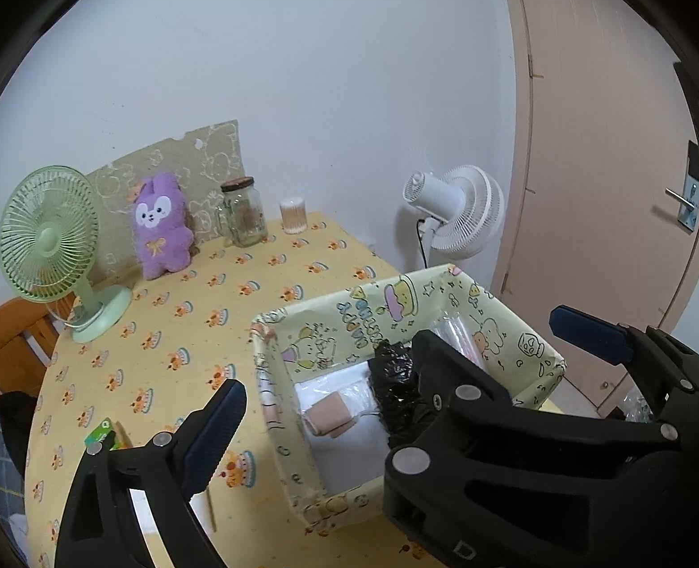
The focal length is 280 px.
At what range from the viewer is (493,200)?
619mm

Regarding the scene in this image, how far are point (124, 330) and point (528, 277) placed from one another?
140.2cm

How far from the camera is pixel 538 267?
3.282 ft

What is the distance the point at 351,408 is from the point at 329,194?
0.62m

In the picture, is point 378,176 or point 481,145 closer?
point 378,176

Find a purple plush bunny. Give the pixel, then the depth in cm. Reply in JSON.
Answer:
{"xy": [160, 226], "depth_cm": 45.5}

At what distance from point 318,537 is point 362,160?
2.577ft

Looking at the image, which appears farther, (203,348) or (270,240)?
(270,240)

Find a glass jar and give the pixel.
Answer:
[242, 212]

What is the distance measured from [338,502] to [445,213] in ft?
2.37

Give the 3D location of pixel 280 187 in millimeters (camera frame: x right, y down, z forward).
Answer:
(-173, -246, 651)

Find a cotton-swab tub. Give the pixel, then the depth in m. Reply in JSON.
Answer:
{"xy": [294, 215], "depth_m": 0.576}

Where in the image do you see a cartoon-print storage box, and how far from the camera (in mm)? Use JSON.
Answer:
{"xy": [383, 306], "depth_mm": 243}

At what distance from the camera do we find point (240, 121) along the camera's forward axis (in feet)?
1.71

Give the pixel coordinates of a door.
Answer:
[616, 171]

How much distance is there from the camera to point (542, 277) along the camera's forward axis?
0.99 metres

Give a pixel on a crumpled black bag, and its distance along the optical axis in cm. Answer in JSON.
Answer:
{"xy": [392, 377], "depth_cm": 20.8}

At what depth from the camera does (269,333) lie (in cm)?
20.4

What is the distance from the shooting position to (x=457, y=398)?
63 millimetres

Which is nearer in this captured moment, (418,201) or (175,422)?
(175,422)

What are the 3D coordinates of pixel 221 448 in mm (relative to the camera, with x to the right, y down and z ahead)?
(-46, 58, 77)

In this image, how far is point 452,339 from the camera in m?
0.21

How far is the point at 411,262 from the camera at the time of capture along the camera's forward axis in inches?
39.41
